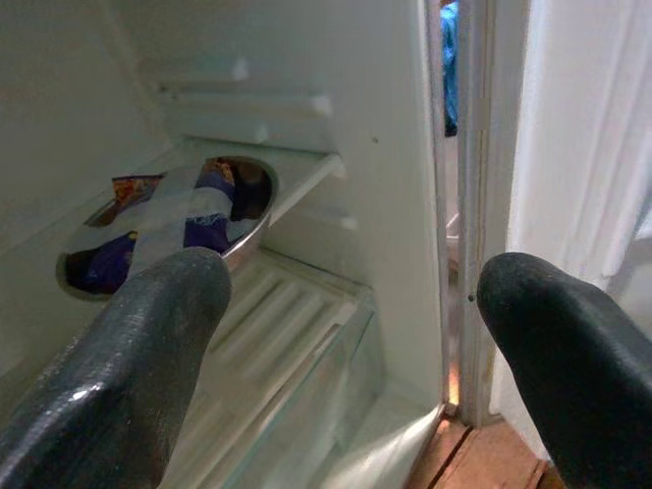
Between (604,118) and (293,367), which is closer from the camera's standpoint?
(604,118)

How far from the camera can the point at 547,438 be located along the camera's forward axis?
79 millimetres

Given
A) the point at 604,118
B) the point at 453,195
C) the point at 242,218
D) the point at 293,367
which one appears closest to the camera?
the point at 604,118

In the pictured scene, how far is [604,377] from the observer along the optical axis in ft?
0.207

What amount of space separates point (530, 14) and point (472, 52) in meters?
0.038

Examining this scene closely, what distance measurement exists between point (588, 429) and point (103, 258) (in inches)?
11.15

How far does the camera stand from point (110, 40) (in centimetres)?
43.1

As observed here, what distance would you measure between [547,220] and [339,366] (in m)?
0.291

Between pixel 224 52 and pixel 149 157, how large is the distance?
0.603 ft

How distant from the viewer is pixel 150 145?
1.601ft

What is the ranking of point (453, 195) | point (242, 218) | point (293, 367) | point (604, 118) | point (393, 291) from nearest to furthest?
point (604, 118), point (242, 218), point (453, 195), point (293, 367), point (393, 291)

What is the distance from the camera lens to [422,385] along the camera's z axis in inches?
22.99

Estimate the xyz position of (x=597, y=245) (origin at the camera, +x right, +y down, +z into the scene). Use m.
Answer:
(0.175, -0.002, 0.265)

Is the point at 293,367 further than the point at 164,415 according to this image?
Yes

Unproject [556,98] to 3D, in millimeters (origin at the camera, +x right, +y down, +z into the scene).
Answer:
(137, -89, 245)

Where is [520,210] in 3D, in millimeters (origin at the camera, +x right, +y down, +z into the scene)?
(149, -29, 320)

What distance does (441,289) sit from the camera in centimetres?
43.2

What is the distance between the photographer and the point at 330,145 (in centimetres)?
37.4

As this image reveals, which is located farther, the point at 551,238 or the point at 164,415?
the point at 551,238

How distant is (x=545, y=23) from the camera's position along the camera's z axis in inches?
8.98

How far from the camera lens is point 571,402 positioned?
7.1cm

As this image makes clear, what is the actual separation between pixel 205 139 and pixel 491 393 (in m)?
0.470
